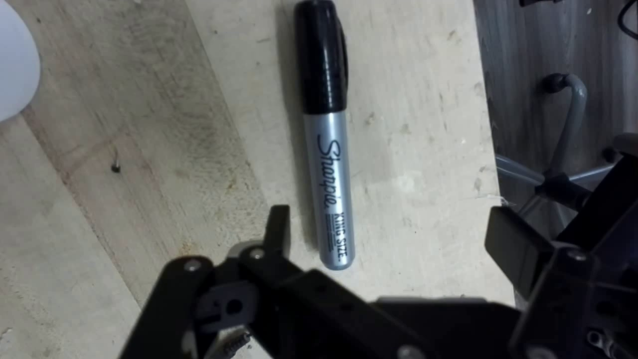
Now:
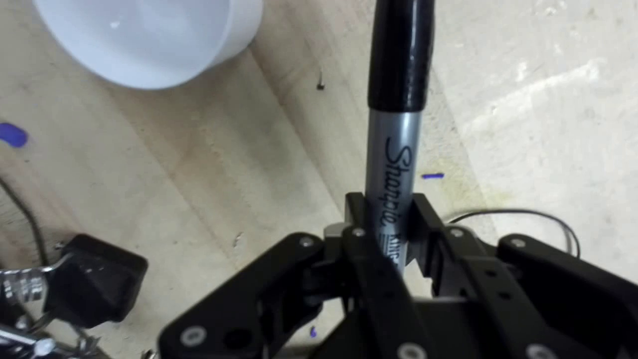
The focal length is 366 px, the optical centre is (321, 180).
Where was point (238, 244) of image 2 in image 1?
[4, 342]
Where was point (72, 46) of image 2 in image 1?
out of view
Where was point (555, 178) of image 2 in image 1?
[376, 282]
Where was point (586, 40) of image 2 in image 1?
[400, 153]
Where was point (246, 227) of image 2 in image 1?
[16, 322]
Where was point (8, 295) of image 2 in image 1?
out of view
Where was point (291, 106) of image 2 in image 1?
[78, 186]
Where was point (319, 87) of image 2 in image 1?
[114, 168]
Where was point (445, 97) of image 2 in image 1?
[263, 193]
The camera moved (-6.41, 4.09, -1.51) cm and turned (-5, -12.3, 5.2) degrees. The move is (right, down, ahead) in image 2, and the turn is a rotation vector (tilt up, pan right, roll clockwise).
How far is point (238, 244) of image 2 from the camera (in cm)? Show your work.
Same point in image 1: (4, 342)
Lens distortion: small
Without the rotation = (4, 342) rotated by (5, 12.3, -5.2) degrees = (140, 306)
Shift in x = 140 - 238 = -98 px
Pixels from centre = 140 - 321 = -181 px
Depth = (focal length * move right - pixels from centre * move ahead) / shift = (366 * (-6.41) - (-181) * (-1.51)) / (-98) = (-2346.06 - 273.31) / (-98) = -2619.37 / (-98) = 26.7 cm
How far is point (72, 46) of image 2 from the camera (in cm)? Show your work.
Same point in image 1: out of view, so can't triangulate
Depth by eye ≈ 14.0 cm
